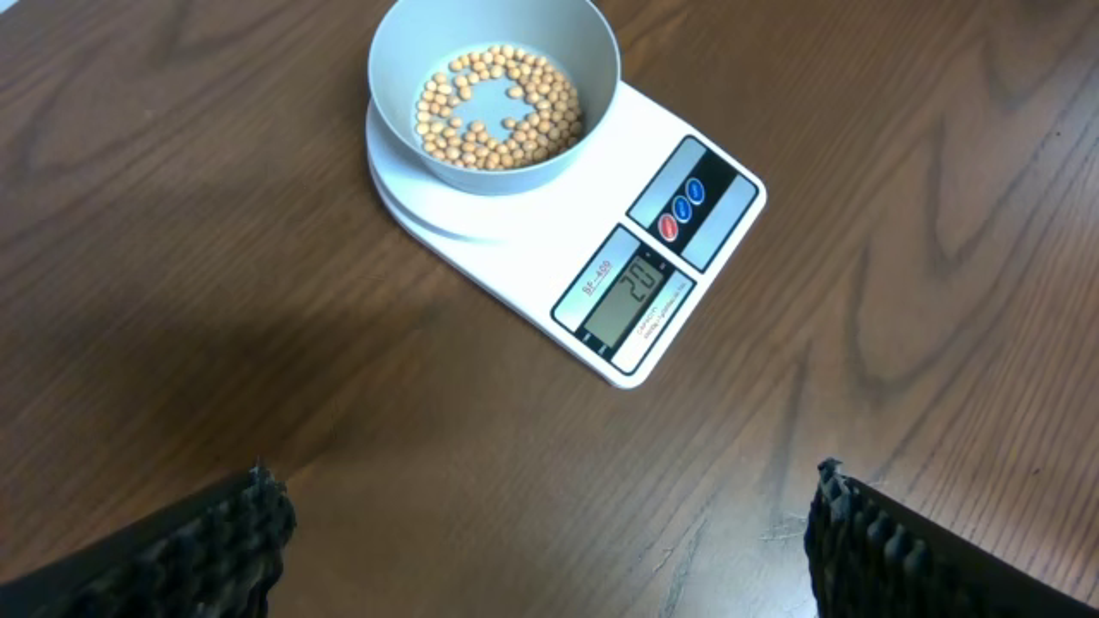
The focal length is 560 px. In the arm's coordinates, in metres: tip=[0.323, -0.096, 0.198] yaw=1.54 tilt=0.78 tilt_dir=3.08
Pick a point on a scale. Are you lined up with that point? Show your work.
Scale: pixel (596, 251)
Spot straight below the gripper: (538, 497)
Gap right in the image ≈ 0.030 m
Gap up in the image ≈ 0.129 m
Image right, in the arm's axes = (cos(yaw), sin(yaw)) = (cos(1.54), sin(1.54)) = (0.031, 1.000)
Image up, in the arm's axes = (-sin(yaw), cos(yaw)) = (-1.000, 0.031)
Move = gap right × image right + gap up × image up = 0.030 × (0.031, 1.000) + 0.129 × (-1.000, 0.031) = (-0.128, 0.034) m
Target = tip + move = (0.323, -0.096) + (-0.128, 0.034) = (0.195, -0.062) m
Distance to move = √((-0.128)² + 0.034²) = 0.132 m
Lined up (within 0.02 m)? 0.132 ≥ 0.02, so no
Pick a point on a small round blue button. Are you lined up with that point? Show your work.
Small round blue button: pixel (696, 191)
Spot straight below the gripper: (538, 497)
Gap right in the image ≈ 0.089 m
Gap up in the image ≈ 0.170 m
Image right, in the arm's axes = (cos(yaw), sin(yaw)) = (cos(1.54), sin(1.54)) = (0.031, 1.000)
Image up, in the arm's axes = (-sin(yaw), cos(yaw)) = (-1.000, 0.031)
Move = gap right × image right + gap up × image up = 0.089 × (0.031, 1.000) + 0.170 × (-1.000, 0.031) = (-0.167, 0.094) m
Target = tip + move = (0.323, -0.096) + (-0.167, 0.094) = (0.156, -0.002) m
Distance to move = √((-0.167)² + 0.094²) = 0.192 m
Lined up (within 0.02 m)? 0.192 ≥ 0.02, so no
